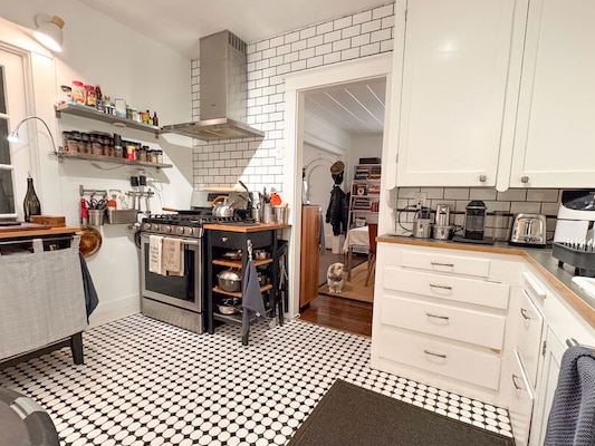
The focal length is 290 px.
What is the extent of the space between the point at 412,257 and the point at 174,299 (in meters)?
2.01

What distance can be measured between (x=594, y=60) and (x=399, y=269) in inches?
56.9

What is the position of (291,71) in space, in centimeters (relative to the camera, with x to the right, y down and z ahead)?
(-5, -137, 272)

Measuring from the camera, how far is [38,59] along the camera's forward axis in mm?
2240

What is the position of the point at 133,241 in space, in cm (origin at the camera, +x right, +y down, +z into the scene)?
(-160, 19, 288)

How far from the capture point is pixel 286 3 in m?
2.34

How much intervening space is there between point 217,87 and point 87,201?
4.99 feet

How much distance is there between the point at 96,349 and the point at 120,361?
31cm

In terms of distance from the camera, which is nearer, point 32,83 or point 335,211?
point 32,83

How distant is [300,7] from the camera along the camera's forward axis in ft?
7.79

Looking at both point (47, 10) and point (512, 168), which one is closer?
point (512, 168)

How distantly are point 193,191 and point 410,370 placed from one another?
2827 millimetres

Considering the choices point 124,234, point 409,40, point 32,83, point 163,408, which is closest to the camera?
point 163,408

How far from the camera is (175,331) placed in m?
2.51

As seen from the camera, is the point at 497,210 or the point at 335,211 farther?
the point at 335,211

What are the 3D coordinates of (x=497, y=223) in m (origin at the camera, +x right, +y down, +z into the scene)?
(1.42, 0.01, 2.04)

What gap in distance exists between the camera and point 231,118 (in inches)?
108

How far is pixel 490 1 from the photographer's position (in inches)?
64.8

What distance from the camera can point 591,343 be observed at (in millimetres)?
680

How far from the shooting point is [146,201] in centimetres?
295

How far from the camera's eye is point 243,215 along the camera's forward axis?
114 inches

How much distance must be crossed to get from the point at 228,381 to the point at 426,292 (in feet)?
4.44

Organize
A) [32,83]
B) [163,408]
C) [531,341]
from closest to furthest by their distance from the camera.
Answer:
[531,341] → [163,408] → [32,83]
